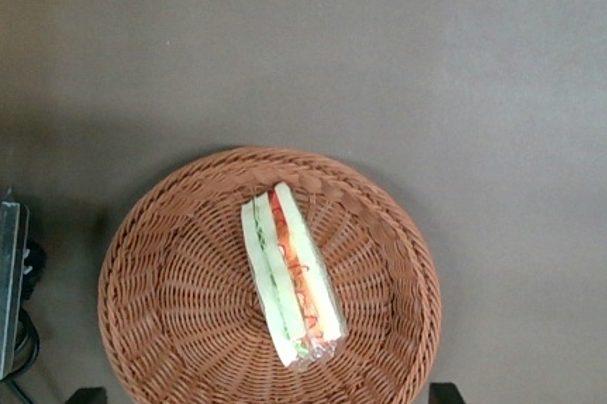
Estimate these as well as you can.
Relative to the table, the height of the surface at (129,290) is 1.6 in.
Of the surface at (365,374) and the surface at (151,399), the surface at (151,399) is higher.
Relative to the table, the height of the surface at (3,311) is 3.2 in.
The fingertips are 13.7 in off the table.
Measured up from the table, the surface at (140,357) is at 1.6 in.
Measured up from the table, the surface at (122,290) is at 1.9 in.
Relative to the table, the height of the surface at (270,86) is 0.0 in.
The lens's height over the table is 19.6 in.
